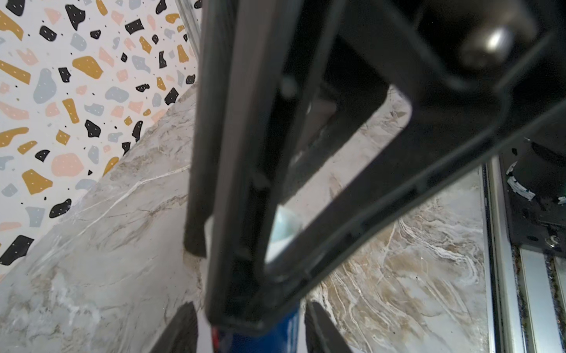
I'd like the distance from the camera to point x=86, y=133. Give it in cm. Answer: 54.4 cm
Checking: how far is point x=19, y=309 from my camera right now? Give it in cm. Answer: 38.2 cm
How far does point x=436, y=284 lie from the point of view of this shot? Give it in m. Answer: 0.346 m
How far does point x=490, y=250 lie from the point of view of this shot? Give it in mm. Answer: 366 mm
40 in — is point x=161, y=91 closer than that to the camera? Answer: Yes
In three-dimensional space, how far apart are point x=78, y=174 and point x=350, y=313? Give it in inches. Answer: 23.7 in
